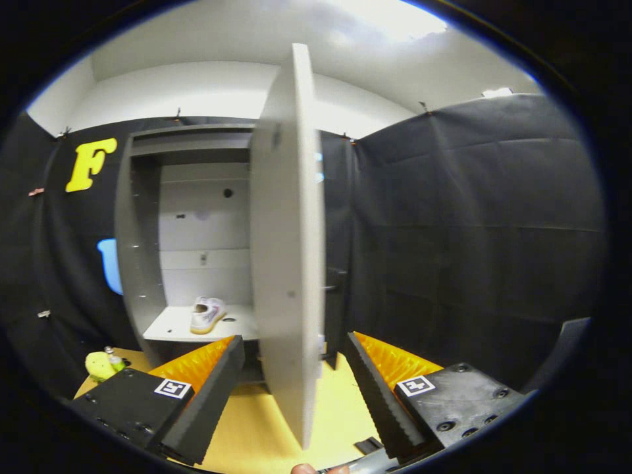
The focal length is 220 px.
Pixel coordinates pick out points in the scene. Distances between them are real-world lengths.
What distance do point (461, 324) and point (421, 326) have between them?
0.707 feet

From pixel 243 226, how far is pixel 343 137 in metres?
0.96

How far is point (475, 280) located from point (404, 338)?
19.26 inches

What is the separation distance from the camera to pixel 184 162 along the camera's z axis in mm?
609

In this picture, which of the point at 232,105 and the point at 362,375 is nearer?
the point at 362,375

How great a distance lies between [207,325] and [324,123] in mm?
1386

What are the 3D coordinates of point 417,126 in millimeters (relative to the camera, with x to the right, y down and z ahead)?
(535, -653, 888)

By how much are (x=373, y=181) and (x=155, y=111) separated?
1.38 metres

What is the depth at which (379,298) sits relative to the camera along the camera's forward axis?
1.09 meters

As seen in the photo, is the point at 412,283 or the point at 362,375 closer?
the point at 362,375

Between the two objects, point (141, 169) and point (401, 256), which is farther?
point (401, 256)

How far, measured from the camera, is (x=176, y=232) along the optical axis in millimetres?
653

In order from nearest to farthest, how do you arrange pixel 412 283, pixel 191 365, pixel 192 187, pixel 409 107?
pixel 191 365 < pixel 192 187 < pixel 412 283 < pixel 409 107

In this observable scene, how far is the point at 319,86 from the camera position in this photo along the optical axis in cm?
124.8

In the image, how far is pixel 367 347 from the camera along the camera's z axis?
123 millimetres

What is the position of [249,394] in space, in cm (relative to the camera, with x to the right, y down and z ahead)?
(-19.7, 57.9, 48.6)

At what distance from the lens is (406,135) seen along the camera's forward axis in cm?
95.8

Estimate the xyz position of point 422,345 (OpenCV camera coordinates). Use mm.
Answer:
(521, 578, 809)

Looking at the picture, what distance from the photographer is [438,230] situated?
845mm

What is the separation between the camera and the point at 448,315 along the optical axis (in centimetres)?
74.4

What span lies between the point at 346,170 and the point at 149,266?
115.7 cm

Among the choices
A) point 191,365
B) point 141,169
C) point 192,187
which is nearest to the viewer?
point 191,365

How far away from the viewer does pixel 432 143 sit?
0.84m
